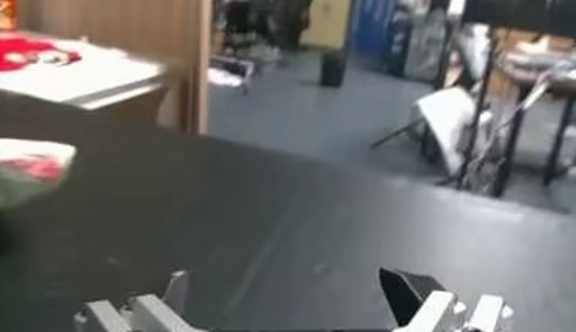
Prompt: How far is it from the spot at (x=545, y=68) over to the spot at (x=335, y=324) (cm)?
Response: 236.3 cm

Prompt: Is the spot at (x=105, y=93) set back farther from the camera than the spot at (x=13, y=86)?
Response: yes

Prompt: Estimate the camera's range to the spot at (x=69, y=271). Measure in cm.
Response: 39.4 cm

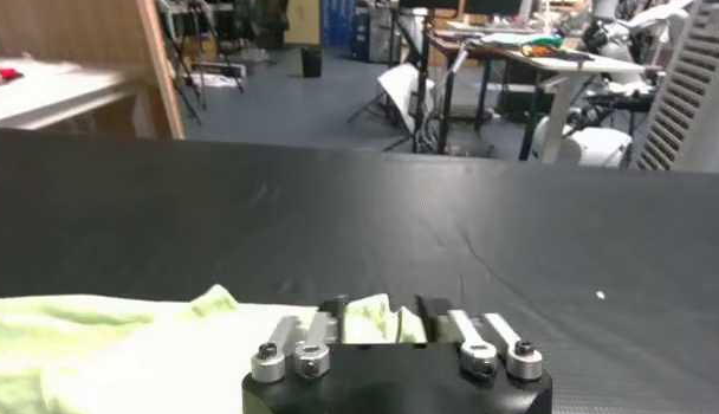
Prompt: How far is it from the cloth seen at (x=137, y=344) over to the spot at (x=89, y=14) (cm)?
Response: 143.8 cm

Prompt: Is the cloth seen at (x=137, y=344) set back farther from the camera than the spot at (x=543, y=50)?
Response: no

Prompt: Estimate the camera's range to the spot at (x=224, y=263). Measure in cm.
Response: 32.0 cm

